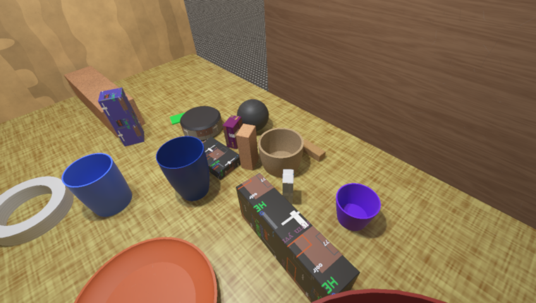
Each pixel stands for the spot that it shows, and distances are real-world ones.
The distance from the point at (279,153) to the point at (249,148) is 8 centimetres.
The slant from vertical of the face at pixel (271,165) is 5°.
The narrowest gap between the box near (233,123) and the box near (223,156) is 1 centimetre.
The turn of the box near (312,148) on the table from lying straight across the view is 47°.
